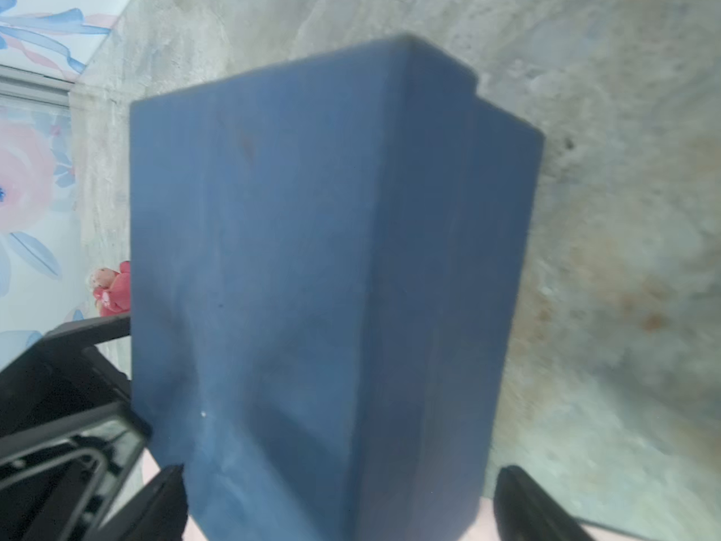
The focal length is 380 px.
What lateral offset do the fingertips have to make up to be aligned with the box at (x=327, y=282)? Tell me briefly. Roughly 0.2 cm left for the box at (x=327, y=282).
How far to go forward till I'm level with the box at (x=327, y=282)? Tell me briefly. 0.5 cm from the fingertips.
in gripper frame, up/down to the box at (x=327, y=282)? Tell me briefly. You need 5.1 cm up.
